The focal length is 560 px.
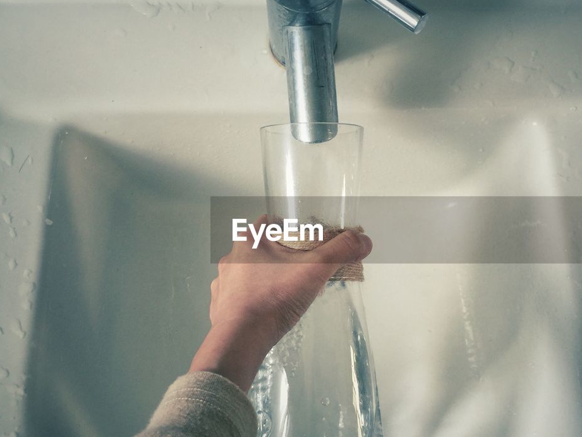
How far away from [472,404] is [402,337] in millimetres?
94

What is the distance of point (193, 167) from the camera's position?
23.2 inches

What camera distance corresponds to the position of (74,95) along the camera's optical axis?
0.54 meters

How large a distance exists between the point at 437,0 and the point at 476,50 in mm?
67

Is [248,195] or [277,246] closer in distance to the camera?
[277,246]

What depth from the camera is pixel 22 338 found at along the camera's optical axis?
452 millimetres

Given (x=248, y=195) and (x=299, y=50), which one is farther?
(x=248, y=195)

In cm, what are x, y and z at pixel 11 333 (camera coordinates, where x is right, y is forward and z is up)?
(-22, 45, -9)

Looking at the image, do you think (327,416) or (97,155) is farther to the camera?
(97,155)

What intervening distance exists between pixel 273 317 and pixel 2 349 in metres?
0.21

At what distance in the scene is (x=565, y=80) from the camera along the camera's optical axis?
1.73 ft

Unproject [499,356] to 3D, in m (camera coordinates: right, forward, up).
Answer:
(0.19, 0.50, -0.13)

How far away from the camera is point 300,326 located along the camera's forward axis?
470mm

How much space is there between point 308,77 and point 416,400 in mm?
306

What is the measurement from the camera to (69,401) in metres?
0.47

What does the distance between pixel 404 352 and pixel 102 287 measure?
0.30 meters

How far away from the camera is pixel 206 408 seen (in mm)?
344

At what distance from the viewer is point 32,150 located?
0.52 metres

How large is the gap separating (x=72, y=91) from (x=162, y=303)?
0.22 m

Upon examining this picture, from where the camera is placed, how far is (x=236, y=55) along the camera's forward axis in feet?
1.83

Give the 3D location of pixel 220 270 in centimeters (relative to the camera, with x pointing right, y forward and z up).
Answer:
(-6, 48, -4)
